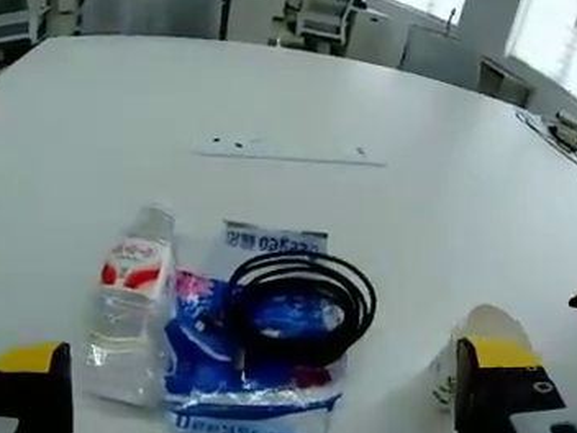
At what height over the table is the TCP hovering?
13.5 centimeters
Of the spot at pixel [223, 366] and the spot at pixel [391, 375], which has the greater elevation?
The spot at pixel [223, 366]
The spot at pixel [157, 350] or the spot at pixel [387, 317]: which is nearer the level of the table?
The spot at pixel [387, 317]
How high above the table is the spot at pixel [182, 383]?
2.5 centimeters
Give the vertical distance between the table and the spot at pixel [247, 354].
2.7 centimeters
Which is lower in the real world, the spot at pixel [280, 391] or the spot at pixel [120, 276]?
The spot at pixel [280, 391]
